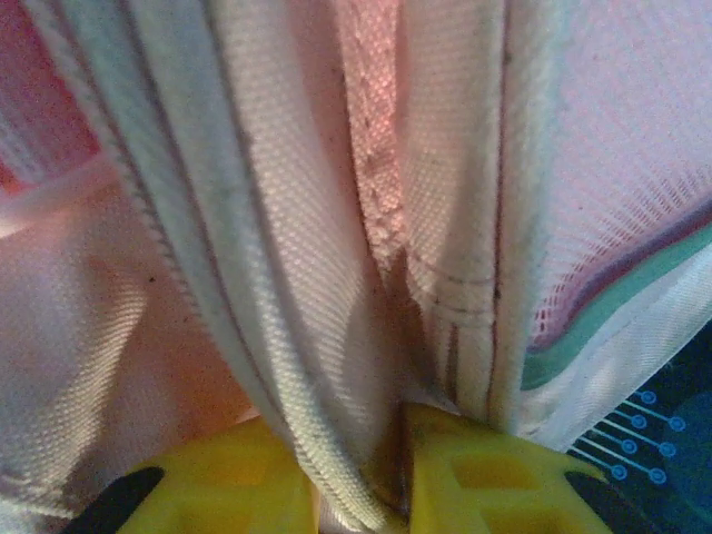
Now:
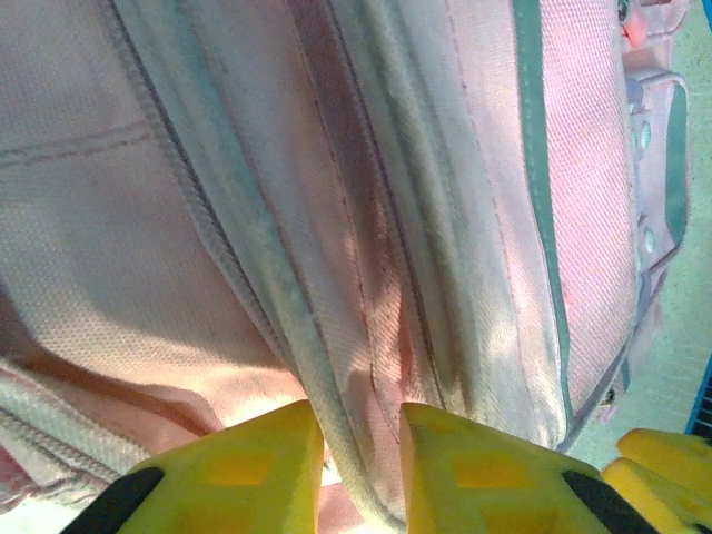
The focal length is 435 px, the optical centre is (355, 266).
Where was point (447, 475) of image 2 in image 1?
on the gripper
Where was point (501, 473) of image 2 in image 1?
on the gripper
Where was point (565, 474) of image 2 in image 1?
on the gripper
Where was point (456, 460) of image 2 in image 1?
on the gripper
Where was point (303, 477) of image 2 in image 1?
on the gripper
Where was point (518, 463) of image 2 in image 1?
on the gripper
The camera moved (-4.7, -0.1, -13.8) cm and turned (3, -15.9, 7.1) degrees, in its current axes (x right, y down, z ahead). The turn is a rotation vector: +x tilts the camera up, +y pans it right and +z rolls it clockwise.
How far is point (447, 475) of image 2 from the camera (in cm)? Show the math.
In image 1: it moves with the camera, so can't triangulate
Estimated depth ≈ 6.3 cm
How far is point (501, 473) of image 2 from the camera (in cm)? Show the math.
In image 1: it moves with the camera, so can't triangulate
Estimated depth ≈ 6.6 cm
